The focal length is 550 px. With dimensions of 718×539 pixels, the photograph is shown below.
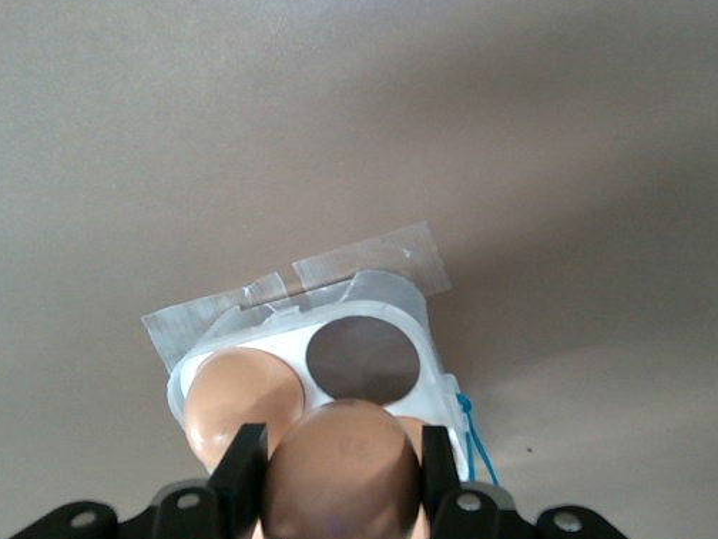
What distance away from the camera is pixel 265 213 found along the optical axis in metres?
0.216

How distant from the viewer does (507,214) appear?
0.203m

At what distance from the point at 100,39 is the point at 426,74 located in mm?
118

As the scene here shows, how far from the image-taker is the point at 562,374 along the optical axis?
227 mm

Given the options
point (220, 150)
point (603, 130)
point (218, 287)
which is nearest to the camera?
point (603, 130)

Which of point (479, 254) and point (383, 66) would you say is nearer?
point (383, 66)

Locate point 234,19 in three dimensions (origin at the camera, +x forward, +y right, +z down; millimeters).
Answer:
(189, -43, -87)

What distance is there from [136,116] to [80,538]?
0.496 feet

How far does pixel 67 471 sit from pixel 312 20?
249 millimetres

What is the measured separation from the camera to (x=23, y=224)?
9.15 inches

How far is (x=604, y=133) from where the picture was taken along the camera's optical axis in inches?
7.38

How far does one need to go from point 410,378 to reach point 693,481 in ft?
0.477

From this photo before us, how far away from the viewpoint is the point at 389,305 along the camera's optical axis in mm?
192

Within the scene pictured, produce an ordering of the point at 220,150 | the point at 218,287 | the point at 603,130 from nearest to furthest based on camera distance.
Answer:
the point at 603,130
the point at 220,150
the point at 218,287

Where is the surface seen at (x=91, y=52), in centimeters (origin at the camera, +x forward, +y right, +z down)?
(20.0, -9.7, -7.9)

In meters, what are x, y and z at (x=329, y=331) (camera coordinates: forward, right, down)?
(0.198, -0.010, 0.022)

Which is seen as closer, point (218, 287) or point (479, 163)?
point (479, 163)

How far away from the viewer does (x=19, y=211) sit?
0.230m

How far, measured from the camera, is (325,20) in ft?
0.609

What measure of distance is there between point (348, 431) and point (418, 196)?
3.72 inches

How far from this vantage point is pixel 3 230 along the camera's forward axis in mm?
235

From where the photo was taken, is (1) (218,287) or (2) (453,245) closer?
(2) (453,245)

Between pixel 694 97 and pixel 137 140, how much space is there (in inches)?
7.90
